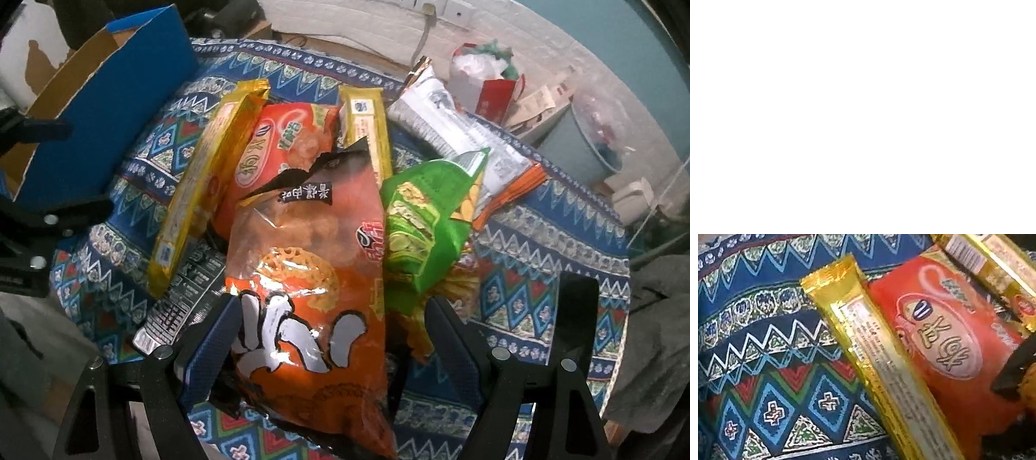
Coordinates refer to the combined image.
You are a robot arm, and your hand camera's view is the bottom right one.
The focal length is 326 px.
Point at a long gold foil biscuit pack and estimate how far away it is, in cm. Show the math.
Location: (898, 404)
Edge pixels: (885, 424), (934, 399)
Size in the image = sqrt((934 - 885)**2 + (424 - 399)**2) = 55 px
Physical size ~ 3.1 cm
Depth = focal length * physical size / size in the image = 326 * 3.1 / 55 = 18.4 cm
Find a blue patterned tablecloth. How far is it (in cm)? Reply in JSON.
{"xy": [781, 409], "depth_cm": 20.9}
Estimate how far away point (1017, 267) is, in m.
0.207
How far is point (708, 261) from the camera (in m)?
0.271
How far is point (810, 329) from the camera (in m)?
0.232
